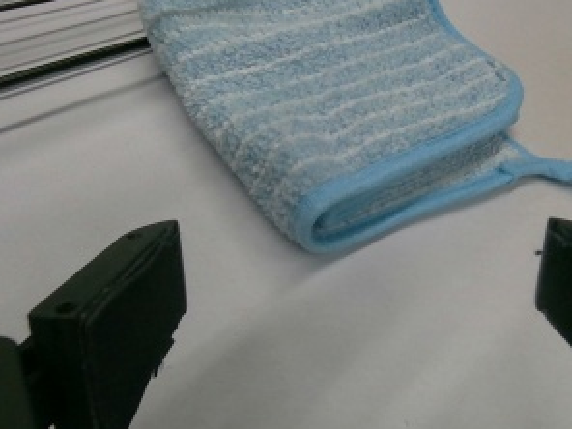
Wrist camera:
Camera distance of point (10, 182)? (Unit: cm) About 15.8 cm.
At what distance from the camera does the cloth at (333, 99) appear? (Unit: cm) About 17.2 cm.
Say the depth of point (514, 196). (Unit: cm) About 17.5 cm.
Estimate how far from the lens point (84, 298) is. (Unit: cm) About 6.6 cm.
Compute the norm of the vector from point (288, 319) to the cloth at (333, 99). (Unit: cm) About 9.1 cm.
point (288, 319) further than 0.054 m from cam Yes.
